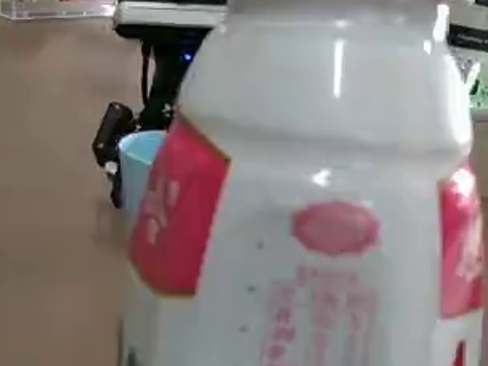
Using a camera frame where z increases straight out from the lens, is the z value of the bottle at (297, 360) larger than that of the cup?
no
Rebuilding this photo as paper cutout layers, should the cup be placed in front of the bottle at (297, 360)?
no
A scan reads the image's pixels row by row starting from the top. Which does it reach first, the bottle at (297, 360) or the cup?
the cup
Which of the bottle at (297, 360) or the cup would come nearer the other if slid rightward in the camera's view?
the cup
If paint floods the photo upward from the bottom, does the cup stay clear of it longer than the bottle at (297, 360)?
yes
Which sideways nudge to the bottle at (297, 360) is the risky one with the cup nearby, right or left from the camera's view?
left
